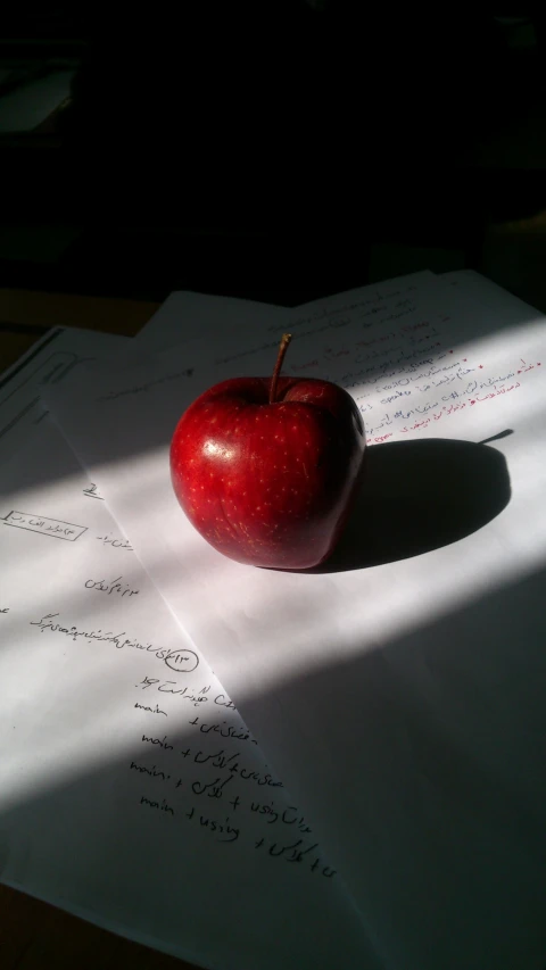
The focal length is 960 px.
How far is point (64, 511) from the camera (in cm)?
39.3
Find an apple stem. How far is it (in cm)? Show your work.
Location: (279, 365)
Opposite edges: (270, 403), (287, 333)
Size in pixels = sqrt((287 - 270)^2 + (403 - 333)^2) = 72 px
True size: about 2.7 cm
Depth = focal length * true size / size in pixels = 960 * 2.7 / 72 = 36.0 cm
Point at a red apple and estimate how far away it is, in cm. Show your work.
Location: (269, 466)
Opposite edges: (253, 564), (289, 337)
Size in pixels = sqrt((289 - 253)^2 + (564 - 337)^2) = 230 px
True size: about 8.2 cm
Depth = focal length * true size / size in pixels = 960 * 8.2 / 230 = 34.2 cm
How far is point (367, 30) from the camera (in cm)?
50.4
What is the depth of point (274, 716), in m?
0.31
